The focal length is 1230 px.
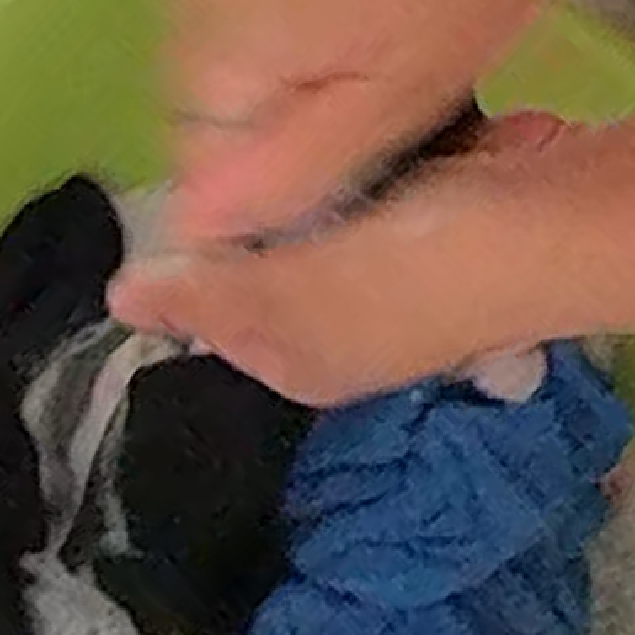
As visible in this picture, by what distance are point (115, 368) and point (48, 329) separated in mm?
36

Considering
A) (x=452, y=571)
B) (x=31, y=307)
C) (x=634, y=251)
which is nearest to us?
(x=634, y=251)

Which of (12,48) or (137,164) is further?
(137,164)

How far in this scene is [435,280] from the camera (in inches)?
10.38

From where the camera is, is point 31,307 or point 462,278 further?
point 31,307

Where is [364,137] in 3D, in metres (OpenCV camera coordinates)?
(0.010, -0.038, 0.258)

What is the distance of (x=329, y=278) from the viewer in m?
0.271

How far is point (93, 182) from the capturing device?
1.973 feet

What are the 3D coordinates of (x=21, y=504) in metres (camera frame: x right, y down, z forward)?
(-0.131, 0.083, 0.547)

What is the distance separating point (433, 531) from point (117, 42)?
10.41 inches

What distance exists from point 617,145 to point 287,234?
74 millimetres

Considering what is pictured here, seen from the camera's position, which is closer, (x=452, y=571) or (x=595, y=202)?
(x=595, y=202)

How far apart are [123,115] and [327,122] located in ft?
1.165

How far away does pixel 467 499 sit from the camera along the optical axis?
497 millimetres

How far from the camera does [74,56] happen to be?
1.832ft

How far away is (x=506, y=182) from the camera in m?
0.260

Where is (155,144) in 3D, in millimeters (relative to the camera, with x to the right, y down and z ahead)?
(-80, -86, 609)

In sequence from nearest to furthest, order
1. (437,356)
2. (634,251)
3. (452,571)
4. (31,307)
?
(634,251), (437,356), (452,571), (31,307)

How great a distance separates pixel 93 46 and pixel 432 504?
0.257 meters

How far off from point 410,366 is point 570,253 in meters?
0.050

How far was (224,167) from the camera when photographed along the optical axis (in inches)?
10.20

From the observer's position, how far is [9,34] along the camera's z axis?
53.3cm

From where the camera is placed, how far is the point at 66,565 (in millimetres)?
539
